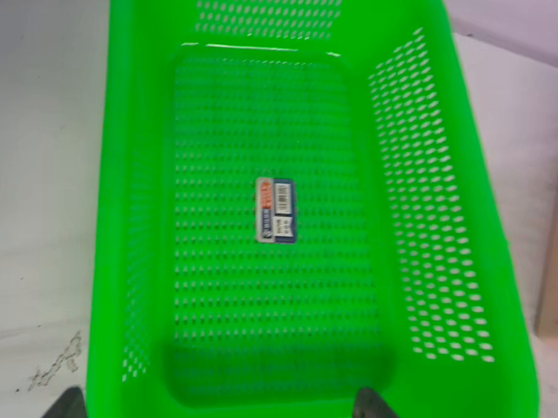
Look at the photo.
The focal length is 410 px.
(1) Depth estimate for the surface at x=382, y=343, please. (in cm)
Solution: 35.8cm
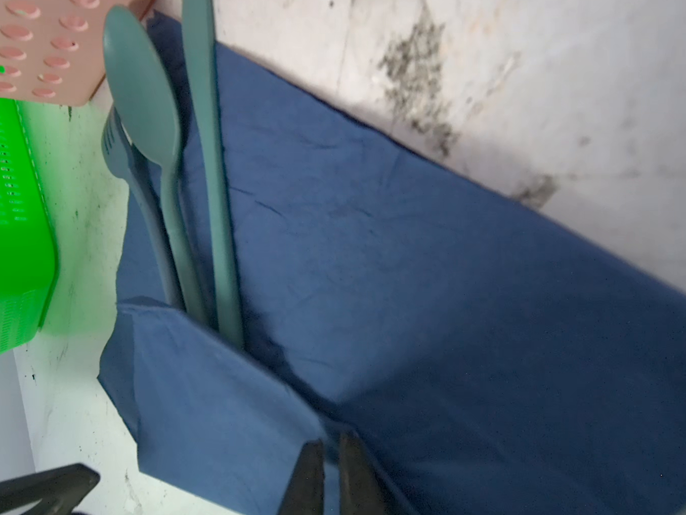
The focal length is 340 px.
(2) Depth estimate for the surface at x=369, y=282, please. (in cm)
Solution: 8.5cm
